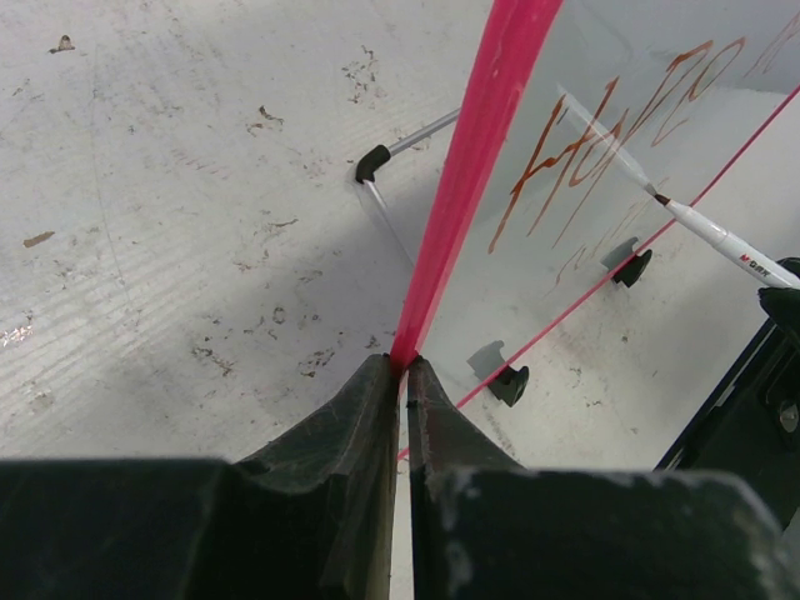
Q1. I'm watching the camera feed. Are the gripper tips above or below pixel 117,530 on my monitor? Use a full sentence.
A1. The gripper tips appear above pixel 117,530 in the image.

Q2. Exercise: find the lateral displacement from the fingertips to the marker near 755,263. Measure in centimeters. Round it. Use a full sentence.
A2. Taken left-right from the claw, the marker near 755,263 is located 16 cm right.

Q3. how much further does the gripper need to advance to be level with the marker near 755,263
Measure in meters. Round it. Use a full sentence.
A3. Projected onto the approach axis, the distance from the fingertips to the marker near 755,263 comes to 0.09 m.

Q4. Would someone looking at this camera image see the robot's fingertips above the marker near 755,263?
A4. No.

